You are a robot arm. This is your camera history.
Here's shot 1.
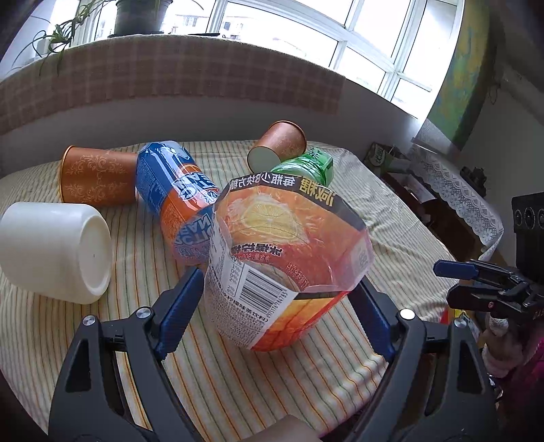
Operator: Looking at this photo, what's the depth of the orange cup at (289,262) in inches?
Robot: Around 3.2 inches.
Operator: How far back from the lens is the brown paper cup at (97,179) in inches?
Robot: It's roughly 5.6 inches from the lens.
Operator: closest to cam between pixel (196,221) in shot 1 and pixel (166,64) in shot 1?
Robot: Closer: pixel (196,221) in shot 1
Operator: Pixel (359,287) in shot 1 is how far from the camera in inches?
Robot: That's 3.7 inches.
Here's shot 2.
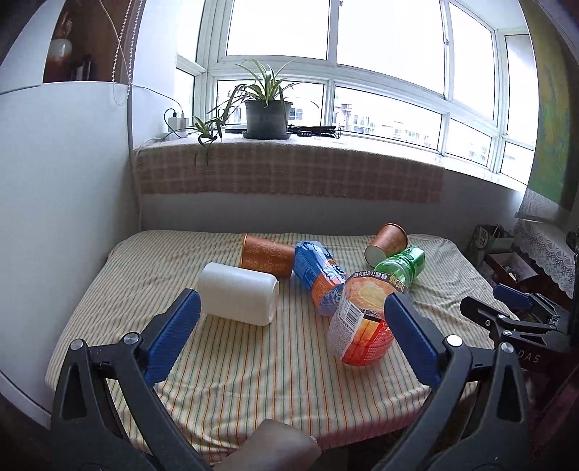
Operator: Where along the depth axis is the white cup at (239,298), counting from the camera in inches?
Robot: Roughly 10.1 inches from the viewpoint.
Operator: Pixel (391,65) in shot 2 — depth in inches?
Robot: 40.7 inches, roughly.
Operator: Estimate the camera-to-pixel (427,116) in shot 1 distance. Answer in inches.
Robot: The camera is 28.3 inches from pixel (427,116) in shot 1.
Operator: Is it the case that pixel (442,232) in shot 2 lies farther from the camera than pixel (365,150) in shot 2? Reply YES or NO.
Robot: YES
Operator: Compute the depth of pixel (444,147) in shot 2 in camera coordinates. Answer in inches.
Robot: Looks like 49.3 inches.
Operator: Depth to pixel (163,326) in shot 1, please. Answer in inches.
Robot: Maybe 2.5 inches.
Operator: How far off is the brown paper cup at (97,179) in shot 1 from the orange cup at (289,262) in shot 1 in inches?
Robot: Looks like 7.4 inches.
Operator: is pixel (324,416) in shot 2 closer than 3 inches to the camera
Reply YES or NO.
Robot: NO
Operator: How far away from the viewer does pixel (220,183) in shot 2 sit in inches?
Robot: Somewhere near 21.6 inches.
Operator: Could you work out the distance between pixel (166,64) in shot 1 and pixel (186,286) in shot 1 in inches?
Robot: Around 15.9 inches.
